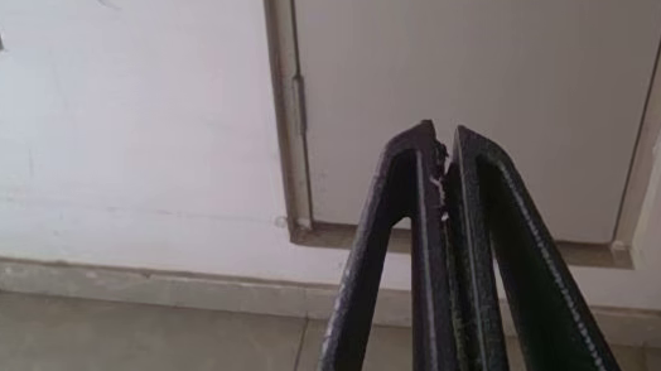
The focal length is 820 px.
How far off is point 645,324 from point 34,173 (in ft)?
3.50

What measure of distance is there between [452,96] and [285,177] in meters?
0.30

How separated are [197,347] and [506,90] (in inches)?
28.15

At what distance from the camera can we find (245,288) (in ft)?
4.88

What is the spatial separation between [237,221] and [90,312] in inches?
14.60

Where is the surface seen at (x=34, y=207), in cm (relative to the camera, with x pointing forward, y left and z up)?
(145.8, 51.5, -3.8)

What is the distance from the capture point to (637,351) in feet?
4.60

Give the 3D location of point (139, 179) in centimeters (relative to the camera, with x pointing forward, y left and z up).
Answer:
(136.8, 31.2, 1.0)

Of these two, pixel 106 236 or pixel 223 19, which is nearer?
pixel 223 19

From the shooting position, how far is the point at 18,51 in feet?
4.05

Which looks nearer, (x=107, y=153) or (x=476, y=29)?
(x=476, y=29)

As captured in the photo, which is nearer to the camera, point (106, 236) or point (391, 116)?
point (391, 116)

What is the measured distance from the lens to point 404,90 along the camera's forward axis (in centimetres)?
120.2

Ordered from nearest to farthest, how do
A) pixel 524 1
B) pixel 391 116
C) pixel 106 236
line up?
pixel 524 1 → pixel 391 116 → pixel 106 236

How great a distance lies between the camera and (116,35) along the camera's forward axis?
3.895ft

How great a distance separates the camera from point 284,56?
1198 mm

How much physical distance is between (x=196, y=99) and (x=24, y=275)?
57.7 centimetres

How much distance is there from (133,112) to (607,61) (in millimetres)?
705

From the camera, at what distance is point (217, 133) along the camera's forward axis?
1274 millimetres

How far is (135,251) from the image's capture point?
149.0cm

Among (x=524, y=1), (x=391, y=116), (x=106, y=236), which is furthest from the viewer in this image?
(x=106, y=236)

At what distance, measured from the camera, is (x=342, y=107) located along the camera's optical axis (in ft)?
4.08

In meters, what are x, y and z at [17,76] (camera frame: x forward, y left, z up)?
(1.269, 0.474, 0.167)
